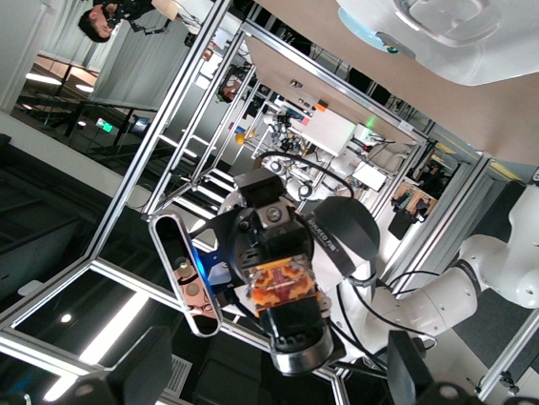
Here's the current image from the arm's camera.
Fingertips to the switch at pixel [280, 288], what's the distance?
3.3 cm

